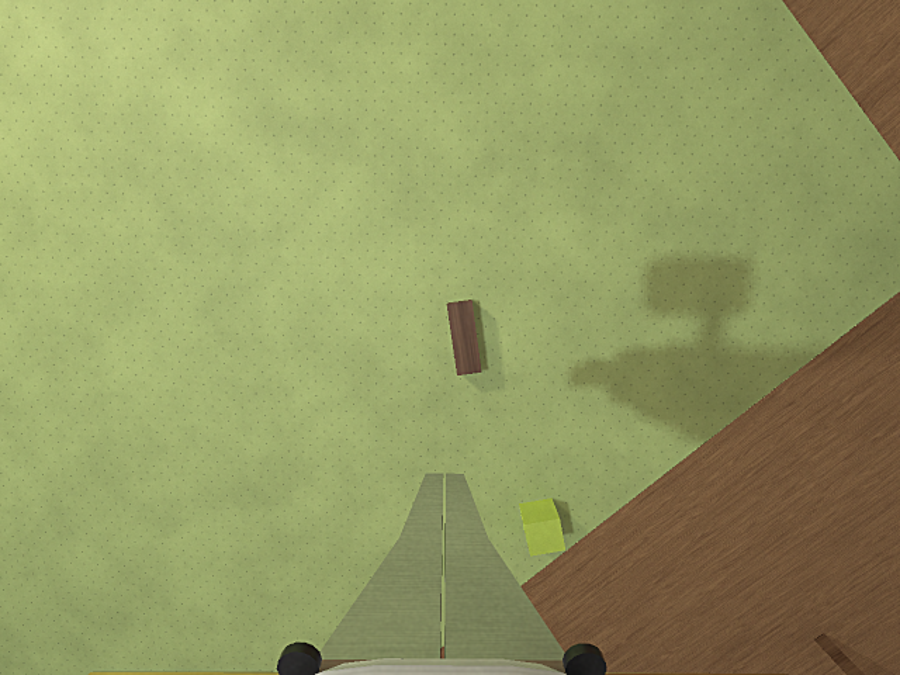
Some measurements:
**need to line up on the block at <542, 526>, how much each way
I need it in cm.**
The offset is 7.7 cm right and 15.7 cm down.

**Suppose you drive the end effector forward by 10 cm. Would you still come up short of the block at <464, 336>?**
yes

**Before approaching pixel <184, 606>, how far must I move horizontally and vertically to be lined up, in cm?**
Jog 24.9 cm left and 27.0 cm down.

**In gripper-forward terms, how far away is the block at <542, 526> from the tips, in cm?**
About 18.5 cm.

